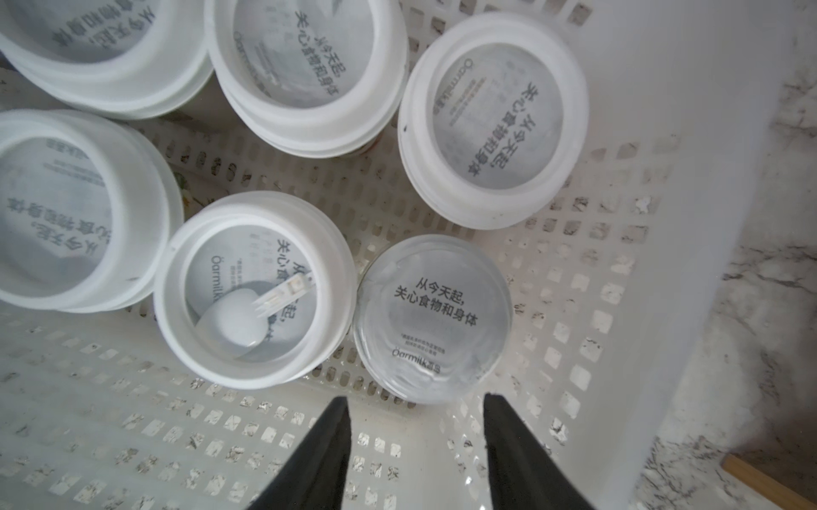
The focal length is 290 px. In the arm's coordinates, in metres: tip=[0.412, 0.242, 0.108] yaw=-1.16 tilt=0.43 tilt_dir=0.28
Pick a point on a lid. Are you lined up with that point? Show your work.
Lid: at (432, 315)
Going straight down, the gripper lands at: (408, 370)
Offset right in the picture: about 0.011 m
Offset up in the picture: about 0.023 m
Picture right, in the arm's axes = (cos(yaw), sin(yaw)) = (cos(-1.16), sin(-1.16)) = (0.399, -0.917)
Picture up, in the arm's axes = (-sin(yaw), cos(yaw)) = (0.917, 0.399)
Move = offset right * picture right + offset up * picture up = 0.011 * (0.399, -0.917) + 0.023 * (0.917, 0.399) = (0.025, -0.001) m
New position = tip + move = (0.412, 0.242) + (0.025, -0.001) = (0.437, 0.241) m
Length of the move = sqrt(0.025^2 + (-0.001)^2) = 0.025 m
Lined up (within 0.02 m)? 0.025 >= 0.02, so no
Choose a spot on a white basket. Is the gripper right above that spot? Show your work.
White basket: at (120, 432)
Going straight down, the gripper lands at: (408, 370)
Offset right in the picture: about -0.135 m
Offset up in the picture: about -0.031 m
Picture right, in the arm's axes = (cos(yaw), sin(yaw)) = (cos(-1.16), sin(-1.16)) = (0.399, -0.917)
Picture up, in the arm's axes = (-sin(yaw), cos(yaw)) = (0.917, 0.399)
Move = offset right * picture right + offset up * picture up = -0.135 * (0.399, -0.917) + (-0.031) * (0.917, 0.399) = (-0.082, 0.111) m
New position = tip + move = (0.412, 0.242) + (-0.082, 0.111) = (0.330, 0.353) m
Length of the move = sqrt((-0.082)^2 + 0.111^2) = 0.138 m
Lined up (within 0.02 m)? 0.138 >= 0.02, so no
